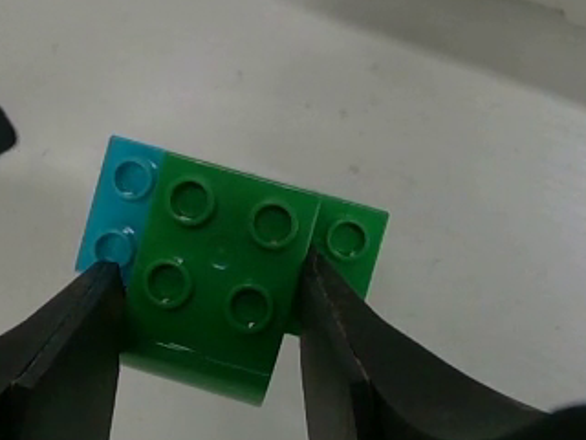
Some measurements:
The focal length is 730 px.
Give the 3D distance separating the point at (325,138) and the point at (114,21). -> About 10.7 cm
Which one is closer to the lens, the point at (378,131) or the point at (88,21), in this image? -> The point at (378,131)
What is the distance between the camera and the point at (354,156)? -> About 25.3 cm
